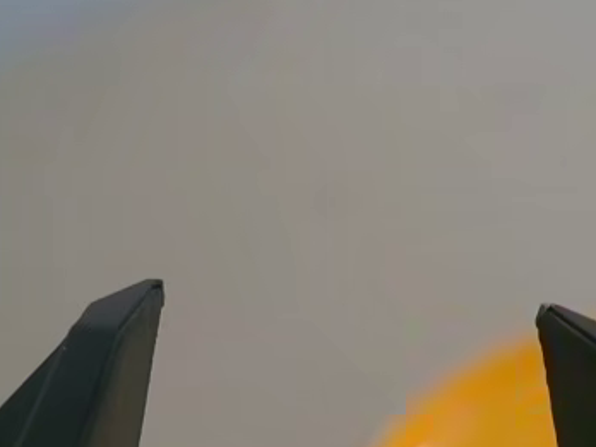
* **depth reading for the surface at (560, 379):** 11.4cm
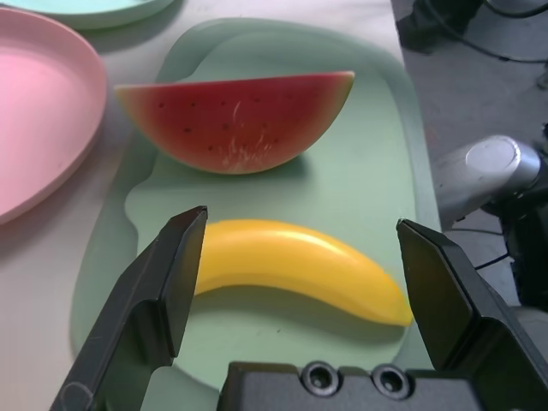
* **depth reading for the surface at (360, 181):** 23.9cm
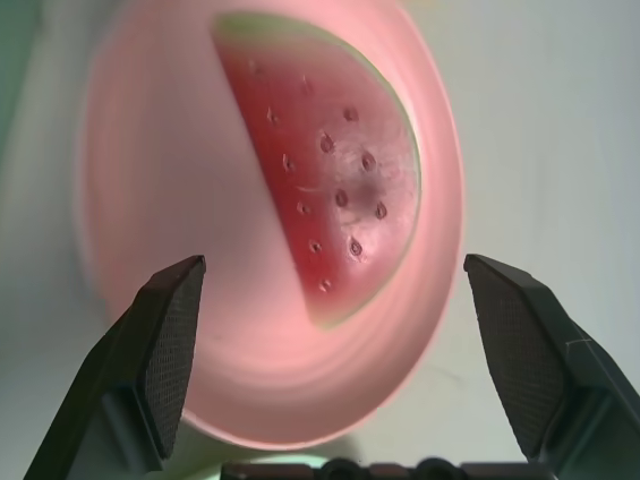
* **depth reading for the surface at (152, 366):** 8.3cm
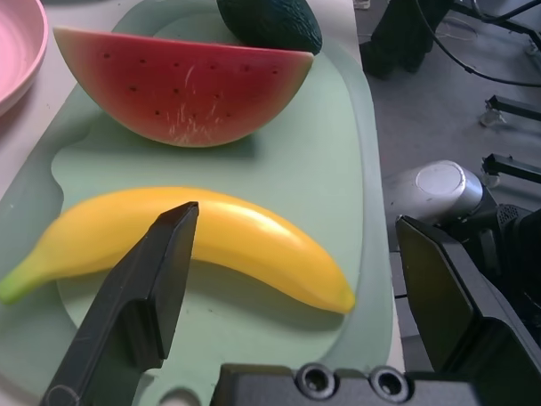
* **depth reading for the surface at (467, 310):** 8.1cm
